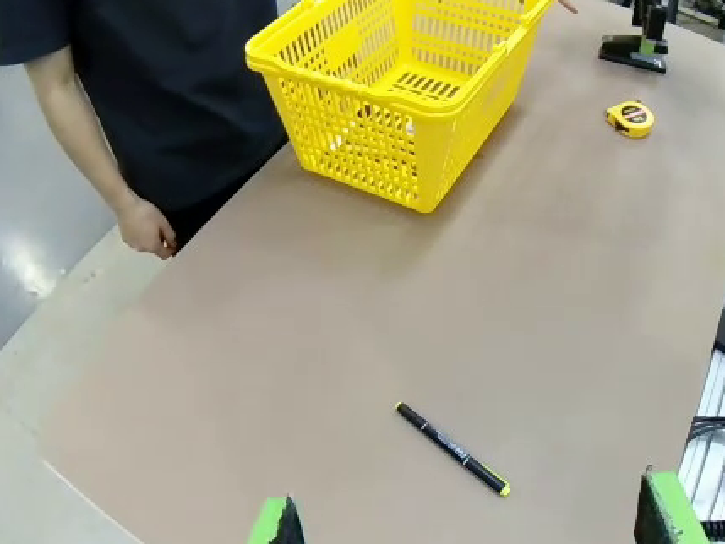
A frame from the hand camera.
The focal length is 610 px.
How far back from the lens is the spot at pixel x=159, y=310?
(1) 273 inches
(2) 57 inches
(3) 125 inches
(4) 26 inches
(4) 26 inches
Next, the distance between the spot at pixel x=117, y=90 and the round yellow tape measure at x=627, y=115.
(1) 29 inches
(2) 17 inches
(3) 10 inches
(1) 29 inches
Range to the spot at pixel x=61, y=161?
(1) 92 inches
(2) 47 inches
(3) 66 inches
(1) 92 inches
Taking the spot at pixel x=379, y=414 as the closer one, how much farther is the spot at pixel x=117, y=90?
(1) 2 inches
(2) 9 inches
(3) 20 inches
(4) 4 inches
(2) 9 inches
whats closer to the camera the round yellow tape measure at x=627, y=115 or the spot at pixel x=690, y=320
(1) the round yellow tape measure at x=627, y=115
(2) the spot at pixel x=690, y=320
(2) the spot at pixel x=690, y=320
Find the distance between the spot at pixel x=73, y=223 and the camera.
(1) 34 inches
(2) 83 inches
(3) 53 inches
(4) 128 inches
(2) 83 inches
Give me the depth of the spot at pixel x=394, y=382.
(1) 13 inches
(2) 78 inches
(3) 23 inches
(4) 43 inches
(3) 23 inches
